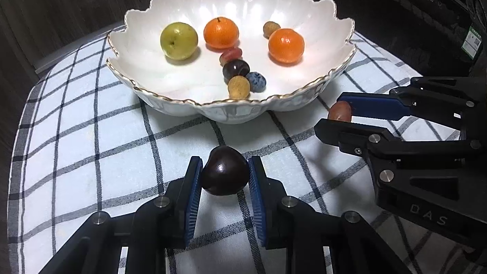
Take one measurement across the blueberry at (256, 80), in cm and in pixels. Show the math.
Actual span ≈ 2.3 cm
Edges: (253, 71), (261, 92)
Apparent span = √((261 − 253)² + (92 − 71)²) = 22 px
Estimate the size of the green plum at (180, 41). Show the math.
Actual span ≈ 4.7 cm
Edges: (159, 41), (198, 41)
Apparent span = 198 − 159 = 39 px
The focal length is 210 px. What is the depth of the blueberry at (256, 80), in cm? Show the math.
Distance from the camera = focal length × actual span / apparent span = 210 × 2.3 / 22 = 22.0 cm
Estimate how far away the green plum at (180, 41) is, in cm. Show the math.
Distance from the camera = focal length × actual span / apparent span = 210 × 4.7 / 39 = 25.3 cm
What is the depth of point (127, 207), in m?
0.150
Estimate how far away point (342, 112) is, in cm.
13.5
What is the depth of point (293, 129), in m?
0.194
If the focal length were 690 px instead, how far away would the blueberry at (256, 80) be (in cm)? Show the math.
Distance from the camera = focal length × actual span / apparent span = 690 × 2.3 / 22 = 72.1 cm
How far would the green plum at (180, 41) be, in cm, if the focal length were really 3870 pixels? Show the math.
Distance from the camera = focal length × actual span / apparent span = 3870 × 4.7 / 39 = 466.4 cm
